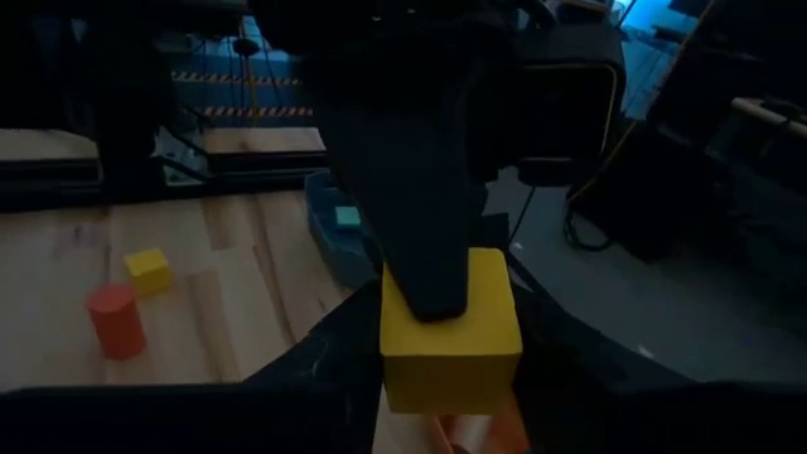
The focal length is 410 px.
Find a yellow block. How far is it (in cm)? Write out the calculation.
Pixel: (146, 264)
Edge pixels: (142, 251), (157, 292)
Span in the image = √((157 - 142)² + (292 - 251)²) = 44 px
Physical span ≈ 4.0 cm
Depth = focal length · physical span / span in the image = 410 · 4.0 / 44 = 37.3 cm
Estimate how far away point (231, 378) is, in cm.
34.3
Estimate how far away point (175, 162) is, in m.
0.49
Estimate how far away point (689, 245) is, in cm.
237.8
